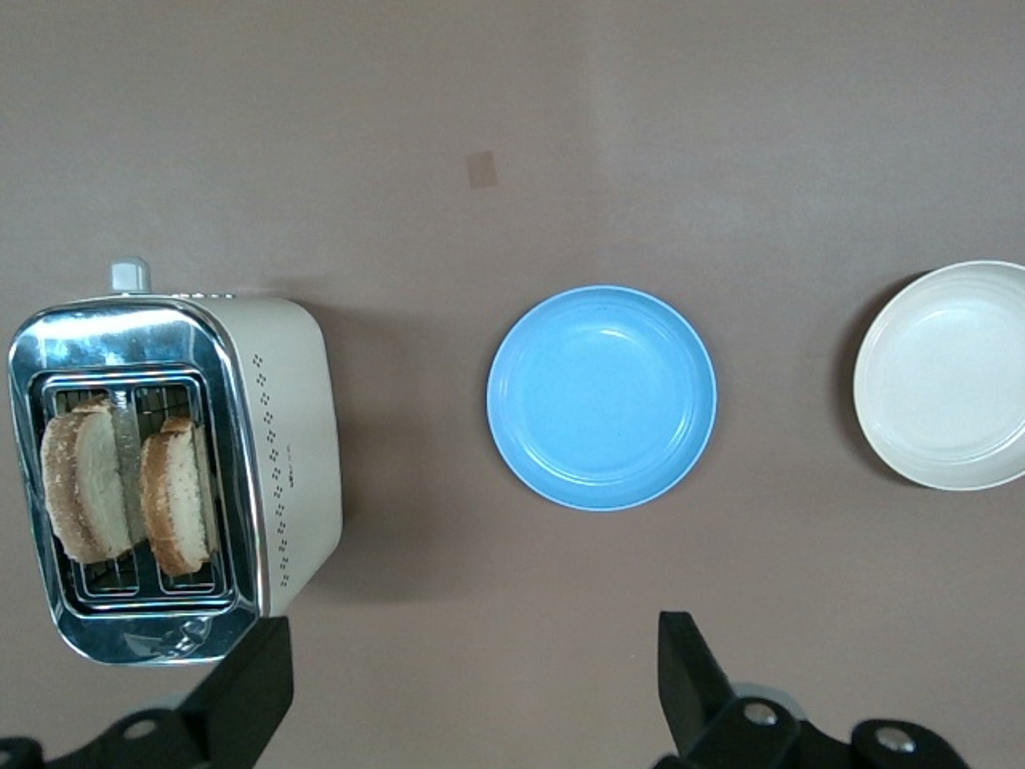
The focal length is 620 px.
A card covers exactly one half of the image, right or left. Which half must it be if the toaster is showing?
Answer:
Right.
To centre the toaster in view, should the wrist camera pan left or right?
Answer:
Left.
